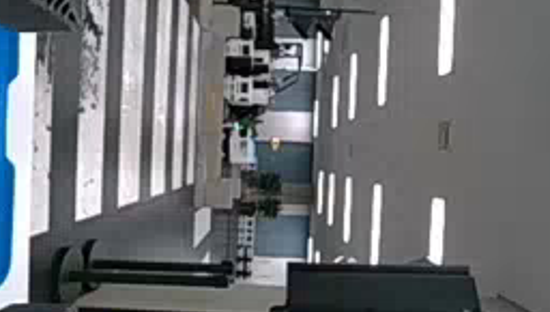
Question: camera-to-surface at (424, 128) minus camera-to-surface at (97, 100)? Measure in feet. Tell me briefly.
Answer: By about 7.1 ft.

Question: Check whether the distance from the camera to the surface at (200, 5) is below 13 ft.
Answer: No.

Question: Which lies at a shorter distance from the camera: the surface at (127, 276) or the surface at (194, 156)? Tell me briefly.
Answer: Pretty sure it's the surface at (127, 276).

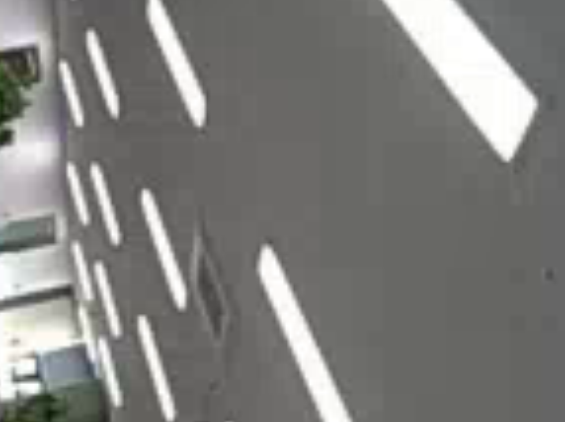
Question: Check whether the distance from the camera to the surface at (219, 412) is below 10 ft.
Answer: No.

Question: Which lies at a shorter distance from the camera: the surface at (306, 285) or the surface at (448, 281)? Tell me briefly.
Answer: Pretty sure it's the surface at (448, 281).

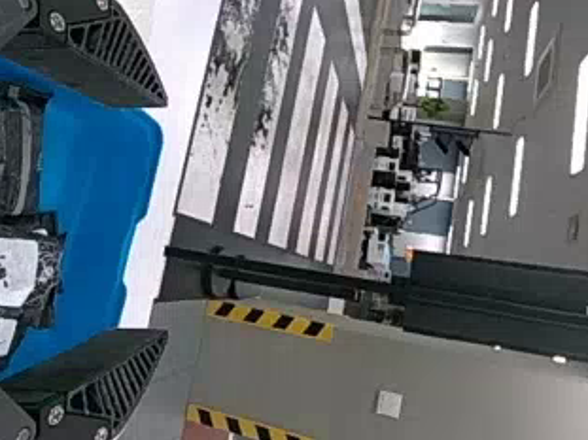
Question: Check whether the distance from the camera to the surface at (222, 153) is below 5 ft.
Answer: No.

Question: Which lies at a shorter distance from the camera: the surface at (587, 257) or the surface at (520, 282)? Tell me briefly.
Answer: Pretty sure it's the surface at (520, 282).

